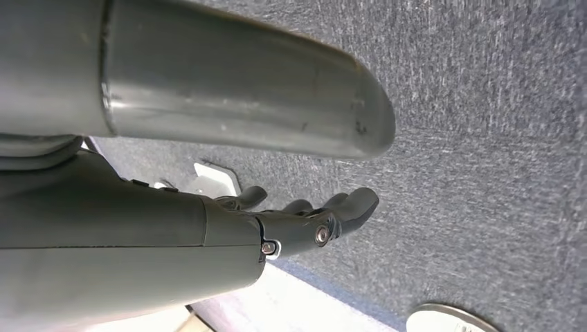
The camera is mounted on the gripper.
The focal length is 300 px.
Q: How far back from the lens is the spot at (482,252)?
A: 0.762 metres
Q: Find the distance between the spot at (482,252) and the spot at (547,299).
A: 0.170 metres
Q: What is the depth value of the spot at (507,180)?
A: 0.628 metres
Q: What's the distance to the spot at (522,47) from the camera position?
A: 0.498 metres
